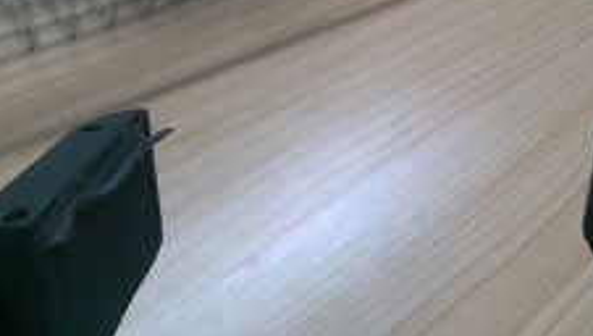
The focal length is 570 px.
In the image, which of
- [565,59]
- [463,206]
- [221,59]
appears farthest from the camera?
[565,59]

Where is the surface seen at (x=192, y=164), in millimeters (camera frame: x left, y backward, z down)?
(32, -181, -1)

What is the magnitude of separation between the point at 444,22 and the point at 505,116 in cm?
5.2

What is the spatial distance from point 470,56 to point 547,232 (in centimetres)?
8.1

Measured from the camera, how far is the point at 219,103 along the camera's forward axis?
0.196 meters

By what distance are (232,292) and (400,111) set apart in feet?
0.296

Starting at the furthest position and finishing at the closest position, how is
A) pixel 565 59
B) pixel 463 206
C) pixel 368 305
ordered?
pixel 565 59 > pixel 463 206 > pixel 368 305

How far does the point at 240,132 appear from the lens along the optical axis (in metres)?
0.191

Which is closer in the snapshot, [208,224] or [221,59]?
[208,224]

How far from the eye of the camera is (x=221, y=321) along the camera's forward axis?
0.511 ft

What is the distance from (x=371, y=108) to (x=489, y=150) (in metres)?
0.045

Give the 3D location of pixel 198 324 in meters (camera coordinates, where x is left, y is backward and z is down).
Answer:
(0.026, -0.155, 0.041)

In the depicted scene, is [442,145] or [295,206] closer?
[295,206]

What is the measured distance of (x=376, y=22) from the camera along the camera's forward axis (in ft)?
0.757

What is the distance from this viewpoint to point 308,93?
0.669 feet

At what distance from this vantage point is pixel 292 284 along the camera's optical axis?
164 mm

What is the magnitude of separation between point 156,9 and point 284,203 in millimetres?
94

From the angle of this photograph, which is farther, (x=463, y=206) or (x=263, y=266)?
(x=463, y=206)

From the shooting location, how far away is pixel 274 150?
18.8cm

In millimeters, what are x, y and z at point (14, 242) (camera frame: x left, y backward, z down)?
(32, -68, 9)

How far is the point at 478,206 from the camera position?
0.187 metres

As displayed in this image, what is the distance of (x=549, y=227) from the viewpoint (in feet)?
0.611

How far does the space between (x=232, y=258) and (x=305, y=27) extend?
0.101 m
